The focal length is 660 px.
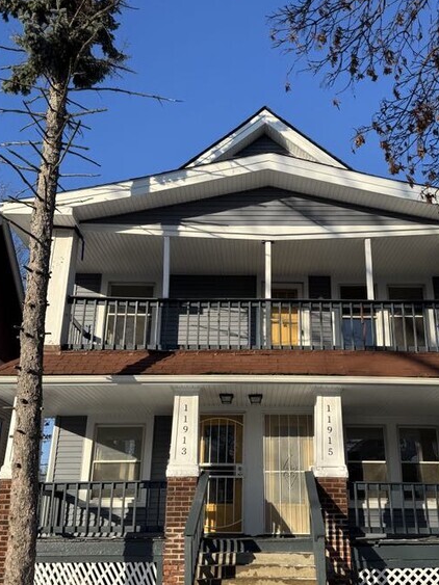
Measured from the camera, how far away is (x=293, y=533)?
11.4 meters

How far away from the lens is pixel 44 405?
39.7 feet

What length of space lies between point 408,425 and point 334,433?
9.37 feet

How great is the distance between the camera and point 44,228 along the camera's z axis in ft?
30.5

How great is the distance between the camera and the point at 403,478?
12030 millimetres

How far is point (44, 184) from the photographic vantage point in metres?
9.50

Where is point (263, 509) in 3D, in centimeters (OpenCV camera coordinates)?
(78, 385, 1155)

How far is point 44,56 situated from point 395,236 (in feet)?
22.0

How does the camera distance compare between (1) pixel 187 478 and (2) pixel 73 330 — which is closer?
(1) pixel 187 478

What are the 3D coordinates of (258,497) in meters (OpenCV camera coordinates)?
(0.69, 3.64, 11.61)

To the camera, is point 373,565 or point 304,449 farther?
point 304,449

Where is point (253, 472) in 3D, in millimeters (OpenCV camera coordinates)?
(611, 3240, 11778)

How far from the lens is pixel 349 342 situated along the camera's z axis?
41.6 ft

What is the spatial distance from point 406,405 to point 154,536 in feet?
15.8

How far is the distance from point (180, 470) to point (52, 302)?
3.70 meters

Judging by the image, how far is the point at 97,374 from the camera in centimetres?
1039

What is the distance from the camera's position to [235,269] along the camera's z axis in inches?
533

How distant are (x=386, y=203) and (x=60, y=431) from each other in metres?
7.50

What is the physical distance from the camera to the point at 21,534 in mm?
8028

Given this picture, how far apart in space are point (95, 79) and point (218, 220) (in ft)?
11.0

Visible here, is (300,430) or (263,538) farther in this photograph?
(300,430)
